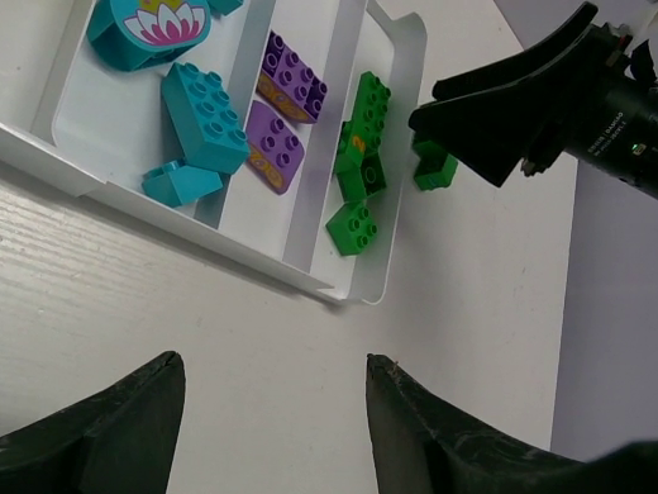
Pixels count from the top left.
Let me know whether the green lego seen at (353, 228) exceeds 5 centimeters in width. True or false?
False.

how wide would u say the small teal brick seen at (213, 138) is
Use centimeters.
3.4

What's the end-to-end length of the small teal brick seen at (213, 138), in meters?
0.065

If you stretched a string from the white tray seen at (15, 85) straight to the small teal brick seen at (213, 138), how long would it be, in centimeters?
10.0

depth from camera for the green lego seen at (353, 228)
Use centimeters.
38.8

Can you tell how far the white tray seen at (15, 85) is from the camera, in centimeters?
24.6

